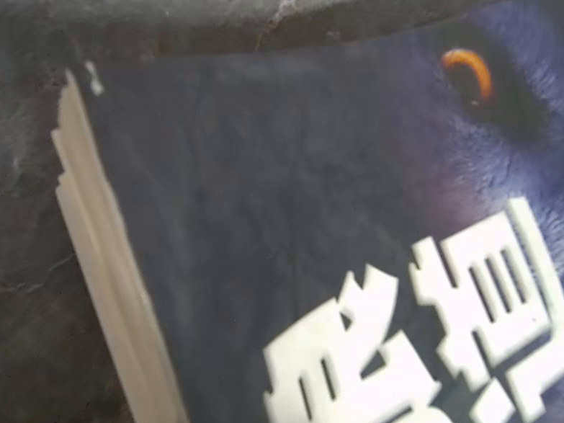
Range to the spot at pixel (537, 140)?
0.139 meters
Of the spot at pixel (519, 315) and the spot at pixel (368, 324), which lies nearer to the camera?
The spot at pixel (368, 324)
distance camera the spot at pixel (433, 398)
0.109 meters
